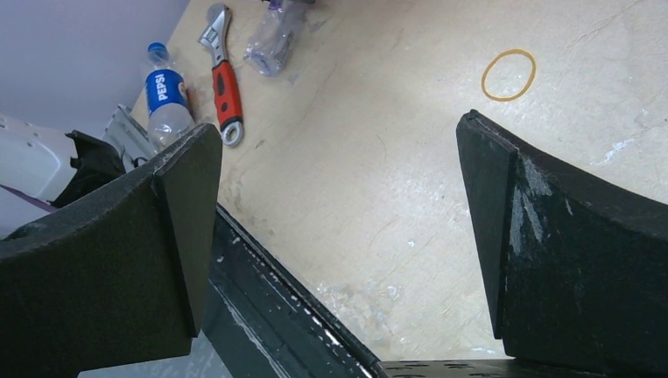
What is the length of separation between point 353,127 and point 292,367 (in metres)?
0.247

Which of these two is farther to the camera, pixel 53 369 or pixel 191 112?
pixel 191 112

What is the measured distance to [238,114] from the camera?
1.620 feet

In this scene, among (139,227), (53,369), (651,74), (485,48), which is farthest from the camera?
(485,48)

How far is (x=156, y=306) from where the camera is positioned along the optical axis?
0.302ft

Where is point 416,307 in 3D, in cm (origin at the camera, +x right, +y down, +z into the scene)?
(6.8, 9.8, 31.2)

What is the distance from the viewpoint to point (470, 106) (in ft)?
1.142

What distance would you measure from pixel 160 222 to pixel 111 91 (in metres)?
0.722

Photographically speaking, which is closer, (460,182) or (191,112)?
(460,182)

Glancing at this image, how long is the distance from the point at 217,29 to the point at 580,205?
1.966 feet

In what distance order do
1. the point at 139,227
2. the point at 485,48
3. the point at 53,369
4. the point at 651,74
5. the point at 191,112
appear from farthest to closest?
the point at 191,112 → the point at 485,48 → the point at 651,74 → the point at 139,227 → the point at 53,369

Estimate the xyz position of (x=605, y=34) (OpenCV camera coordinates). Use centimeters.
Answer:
(22.2, -12.6, 31.0)

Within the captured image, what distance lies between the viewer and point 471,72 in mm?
359

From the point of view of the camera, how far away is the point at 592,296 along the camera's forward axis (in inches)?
2.61

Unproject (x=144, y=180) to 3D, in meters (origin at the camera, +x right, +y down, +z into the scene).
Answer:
(-0.046, -0.002, 0.092)

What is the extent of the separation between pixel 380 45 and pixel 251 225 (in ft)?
0.816

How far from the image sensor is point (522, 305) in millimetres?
90

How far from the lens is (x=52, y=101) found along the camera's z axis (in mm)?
643

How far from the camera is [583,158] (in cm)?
28.8

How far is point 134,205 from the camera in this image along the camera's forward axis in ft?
0.281

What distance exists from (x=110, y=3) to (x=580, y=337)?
77.8cm

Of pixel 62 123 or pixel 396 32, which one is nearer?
pixel 396 32

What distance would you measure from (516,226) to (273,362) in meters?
0.331
